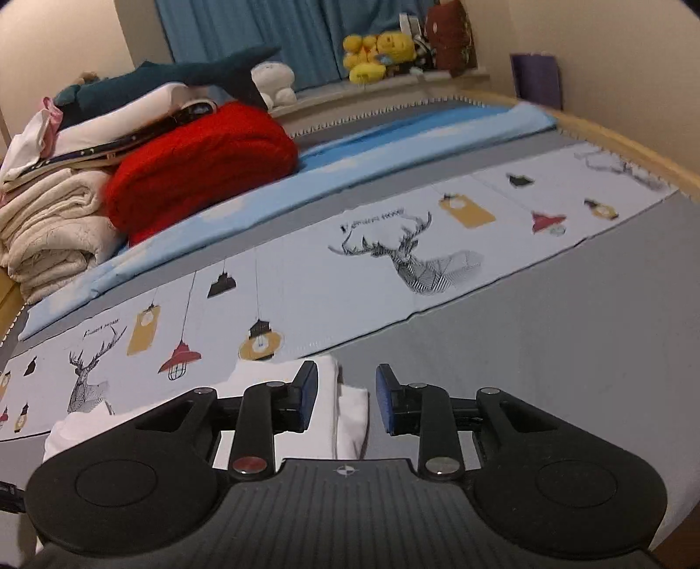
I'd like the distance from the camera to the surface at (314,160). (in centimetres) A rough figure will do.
Approximately 95 centimetres.

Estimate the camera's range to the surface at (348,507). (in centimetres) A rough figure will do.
The depth is 5 centimetres.

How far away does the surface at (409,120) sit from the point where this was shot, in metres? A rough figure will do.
Somewhere near 1.04 metres.

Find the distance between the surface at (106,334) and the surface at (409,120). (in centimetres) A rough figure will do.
Roughly 113 centimetres.

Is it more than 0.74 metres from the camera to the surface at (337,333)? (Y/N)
N.

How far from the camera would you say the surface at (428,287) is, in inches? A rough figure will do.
Maybe 17 inches.

